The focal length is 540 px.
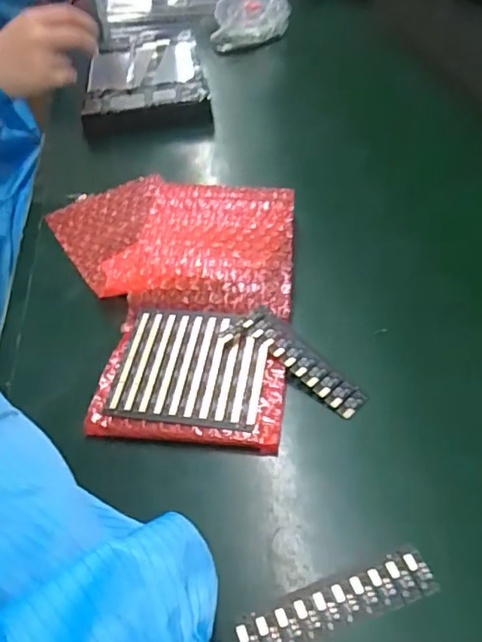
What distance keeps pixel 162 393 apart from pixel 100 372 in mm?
51

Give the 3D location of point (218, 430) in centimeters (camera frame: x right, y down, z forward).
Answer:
(-1.4, 6.6, 33.7)

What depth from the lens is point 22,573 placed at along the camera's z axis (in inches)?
9.27

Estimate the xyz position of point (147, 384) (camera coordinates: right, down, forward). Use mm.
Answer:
(-62, 41, 358)

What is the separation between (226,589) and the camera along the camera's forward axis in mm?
280

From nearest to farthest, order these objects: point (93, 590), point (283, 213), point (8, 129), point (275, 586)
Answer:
point (93, 590)
point (275, 586)
point (283, 213)
point (8, 129)

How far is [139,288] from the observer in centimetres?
40.9

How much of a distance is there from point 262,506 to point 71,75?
46.3cm

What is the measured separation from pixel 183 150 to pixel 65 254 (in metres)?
0.220

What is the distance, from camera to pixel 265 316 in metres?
0.381

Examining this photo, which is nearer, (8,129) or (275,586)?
(275,586)

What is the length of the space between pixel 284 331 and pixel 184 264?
0.317 ft

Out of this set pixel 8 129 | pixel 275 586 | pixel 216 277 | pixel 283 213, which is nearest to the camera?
pixel 275 586

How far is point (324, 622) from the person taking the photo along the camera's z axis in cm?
26.8

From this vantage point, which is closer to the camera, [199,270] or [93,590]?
[93,590]

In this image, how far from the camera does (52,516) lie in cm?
25.2

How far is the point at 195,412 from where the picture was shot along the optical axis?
0.344 metres

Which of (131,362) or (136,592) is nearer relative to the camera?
(136,592)

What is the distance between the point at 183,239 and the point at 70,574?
27.1 cm

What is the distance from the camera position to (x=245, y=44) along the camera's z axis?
76.5cm

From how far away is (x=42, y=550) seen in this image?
242 mm

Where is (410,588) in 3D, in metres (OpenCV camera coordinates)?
(0.082, 0.130, 0.274)

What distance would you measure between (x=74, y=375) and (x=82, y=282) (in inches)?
4.07
